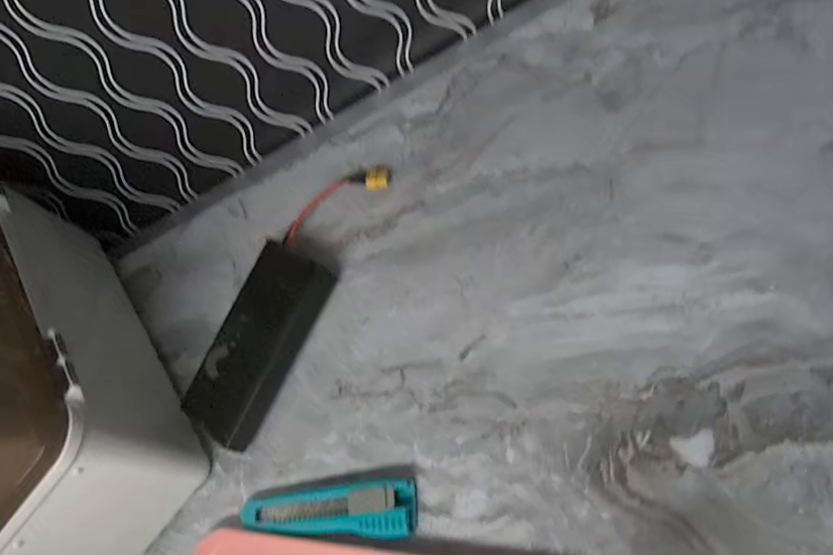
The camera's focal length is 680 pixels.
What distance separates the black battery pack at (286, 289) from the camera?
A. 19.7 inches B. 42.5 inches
A
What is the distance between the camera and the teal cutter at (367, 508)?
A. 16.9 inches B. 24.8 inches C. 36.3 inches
A
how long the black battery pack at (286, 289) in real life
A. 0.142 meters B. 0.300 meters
A
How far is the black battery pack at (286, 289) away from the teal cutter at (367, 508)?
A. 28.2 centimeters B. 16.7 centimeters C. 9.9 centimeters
B
